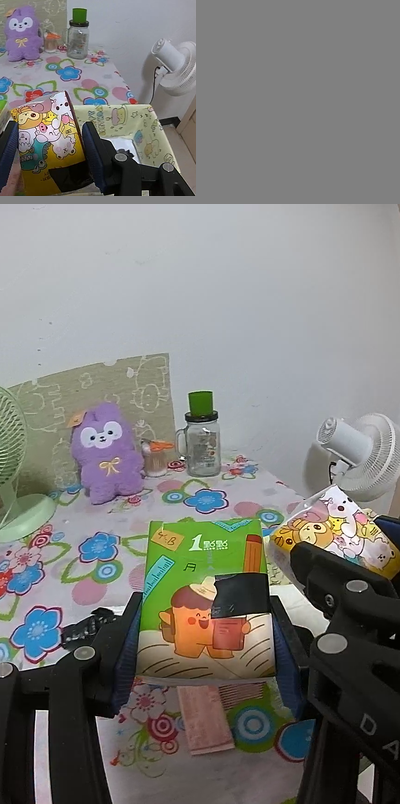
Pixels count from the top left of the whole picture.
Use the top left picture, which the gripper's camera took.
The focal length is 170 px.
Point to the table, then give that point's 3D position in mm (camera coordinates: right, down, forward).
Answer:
(25,80), at (-221, -54, 468)

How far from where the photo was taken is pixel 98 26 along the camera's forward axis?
69.8 cm

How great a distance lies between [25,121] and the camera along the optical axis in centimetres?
11.3

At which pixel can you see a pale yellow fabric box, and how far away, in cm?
(153, 128), 28.4 cm

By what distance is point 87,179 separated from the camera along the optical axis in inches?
3.92

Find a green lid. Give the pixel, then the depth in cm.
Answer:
(80, 16), 52.1 cm

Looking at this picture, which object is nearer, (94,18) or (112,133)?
(112,133)

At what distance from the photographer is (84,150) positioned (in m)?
0.108

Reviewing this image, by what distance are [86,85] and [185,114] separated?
3.873ft

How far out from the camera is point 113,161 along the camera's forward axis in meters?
0.083

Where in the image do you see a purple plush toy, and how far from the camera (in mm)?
(22, 37), 515 mm

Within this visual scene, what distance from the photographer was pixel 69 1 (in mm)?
593

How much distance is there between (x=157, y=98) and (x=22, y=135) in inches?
45.14

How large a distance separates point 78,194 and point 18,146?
0.354ft

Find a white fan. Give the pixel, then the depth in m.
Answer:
(178, 66), 0.718 m

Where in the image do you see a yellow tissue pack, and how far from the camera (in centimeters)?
(49, 133), 11.1 centimeters

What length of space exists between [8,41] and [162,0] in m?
0.753

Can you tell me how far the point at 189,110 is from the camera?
4.158 feet

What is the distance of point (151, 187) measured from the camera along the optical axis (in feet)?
0.255

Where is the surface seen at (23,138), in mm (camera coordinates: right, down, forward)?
(-51, 30, 106)

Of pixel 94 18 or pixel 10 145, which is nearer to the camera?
pixel 10 145

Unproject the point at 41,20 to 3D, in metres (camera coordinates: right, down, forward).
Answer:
(-0.225, -0.325, 0.610)

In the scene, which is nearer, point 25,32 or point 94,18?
point 25,32
